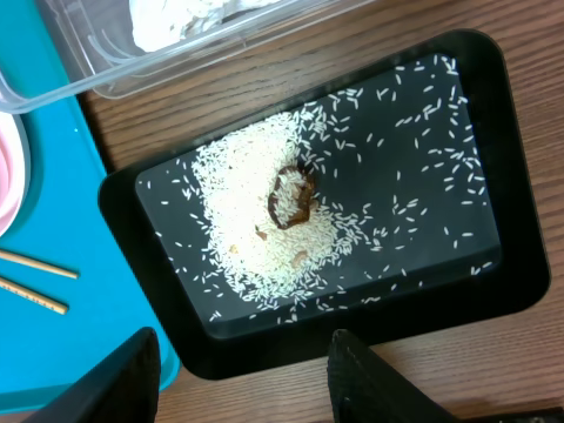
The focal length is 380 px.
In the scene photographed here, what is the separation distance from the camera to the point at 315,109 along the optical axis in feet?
0.889

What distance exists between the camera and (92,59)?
10.39 inches

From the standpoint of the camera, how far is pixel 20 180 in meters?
0.282

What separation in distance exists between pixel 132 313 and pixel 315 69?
0.261 metres

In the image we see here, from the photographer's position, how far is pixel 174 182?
295 mm

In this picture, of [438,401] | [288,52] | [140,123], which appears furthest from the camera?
[438,401]

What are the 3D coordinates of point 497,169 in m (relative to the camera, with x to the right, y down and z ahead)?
(0.143, -0.028, 0.270)

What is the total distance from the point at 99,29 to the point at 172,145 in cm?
9.6

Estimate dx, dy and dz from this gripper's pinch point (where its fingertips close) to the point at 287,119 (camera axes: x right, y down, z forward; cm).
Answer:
(1.3, -10.0, 18.0)

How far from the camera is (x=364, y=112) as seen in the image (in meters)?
0.270

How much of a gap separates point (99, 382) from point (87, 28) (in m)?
0.276

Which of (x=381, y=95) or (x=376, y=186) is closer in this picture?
(x=381, y=95)

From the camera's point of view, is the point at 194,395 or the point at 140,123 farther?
the point at 194,395

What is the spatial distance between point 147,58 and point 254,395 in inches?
12.46

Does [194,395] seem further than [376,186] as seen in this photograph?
Yes

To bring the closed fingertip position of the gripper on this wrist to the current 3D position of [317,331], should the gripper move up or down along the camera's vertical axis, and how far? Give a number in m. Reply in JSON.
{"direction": "down", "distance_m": 0.064}

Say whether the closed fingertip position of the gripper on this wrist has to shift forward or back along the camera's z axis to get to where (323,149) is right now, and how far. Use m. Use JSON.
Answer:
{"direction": "forward", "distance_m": 0.185}

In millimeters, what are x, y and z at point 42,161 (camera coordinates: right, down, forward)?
(-199, -42, 297)

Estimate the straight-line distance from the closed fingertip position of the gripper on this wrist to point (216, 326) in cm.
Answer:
25.7

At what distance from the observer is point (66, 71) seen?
26.3 cm

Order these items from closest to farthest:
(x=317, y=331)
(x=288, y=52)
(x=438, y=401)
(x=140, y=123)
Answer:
(x=288, y=52) < (x=140, y=123) < (x=317, y=331) < (x=438, y=401)

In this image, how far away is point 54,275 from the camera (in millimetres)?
333

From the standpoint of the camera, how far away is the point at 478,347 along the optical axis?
329 millimetres

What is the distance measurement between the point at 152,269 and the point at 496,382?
304 millimetres

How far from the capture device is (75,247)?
322 millimetres

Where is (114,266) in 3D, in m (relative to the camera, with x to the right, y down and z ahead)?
(-0.149, 0.049, 0.325)

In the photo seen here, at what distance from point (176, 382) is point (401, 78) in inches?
13.06
